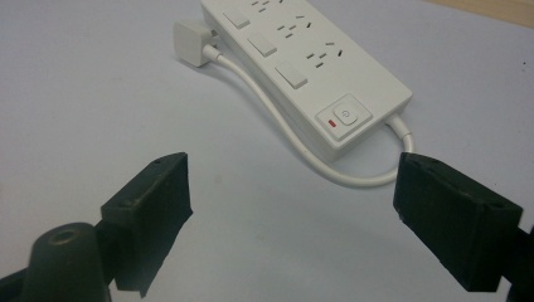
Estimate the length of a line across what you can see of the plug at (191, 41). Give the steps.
True size ≈ 3.9 cm
Endpoints: (186, 61), (197, 21)
Size in pixels = √((197 - 186)² + (61 - 21)²) = 41 px
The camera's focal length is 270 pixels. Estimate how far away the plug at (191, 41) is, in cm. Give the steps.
Distance = focal length · true size / size in pixels = 270 · 3.9 / 41 = 25.7 cm
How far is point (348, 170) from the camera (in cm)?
22.2
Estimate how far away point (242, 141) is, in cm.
23.8
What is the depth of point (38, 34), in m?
0.307
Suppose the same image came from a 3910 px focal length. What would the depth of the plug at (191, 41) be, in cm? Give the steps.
Distance = focal length · true size / size in pixels = 3910 · 3.9 / 41 = 371.9 cm
